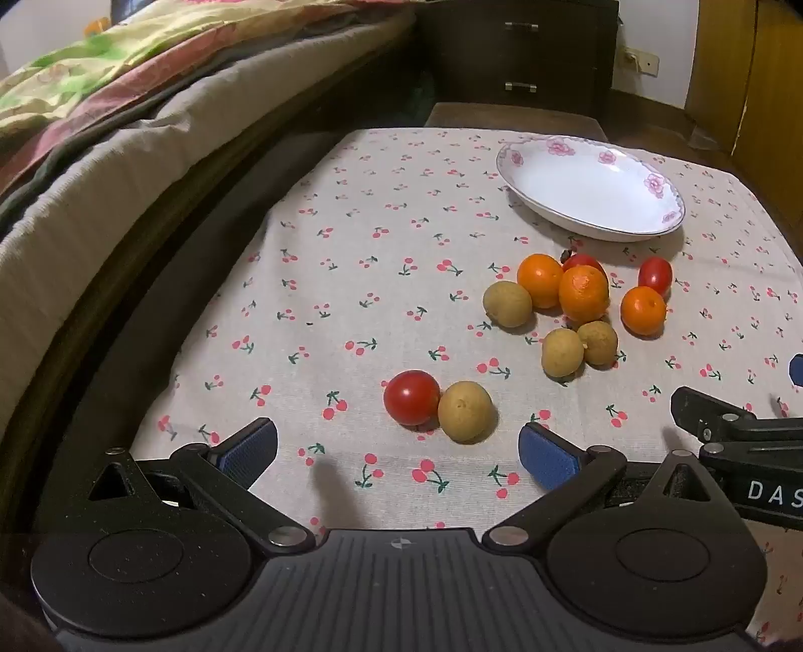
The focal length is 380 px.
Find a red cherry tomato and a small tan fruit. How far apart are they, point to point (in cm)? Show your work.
Red cherry tomato: pixel (411, 397), depth: about 18.6 cm
Small tan fruit: pixel (506, 302), depth: about 21.9 cm
Difference in the image plane: about 7.7 cm
Depth difference = 21.9 - 18.6 = 3.3 cm
Total distance = sqrt(difference in the image plane^2 + depth difference^2) = sqrt(7.7^2 + 3.3^2) = 8.4 cm
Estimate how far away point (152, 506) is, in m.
0.060
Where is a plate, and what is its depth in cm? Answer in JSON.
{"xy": [592, 188], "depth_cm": 32.2}
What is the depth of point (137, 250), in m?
0.213
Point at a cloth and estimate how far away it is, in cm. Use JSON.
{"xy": [364, 277], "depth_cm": 27.1}
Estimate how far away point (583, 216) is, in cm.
29.4
